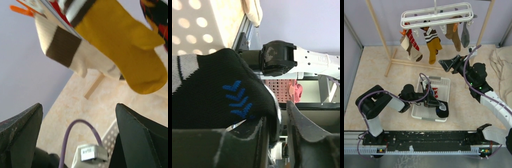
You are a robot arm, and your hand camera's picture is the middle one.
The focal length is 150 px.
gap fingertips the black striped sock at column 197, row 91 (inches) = 2.9
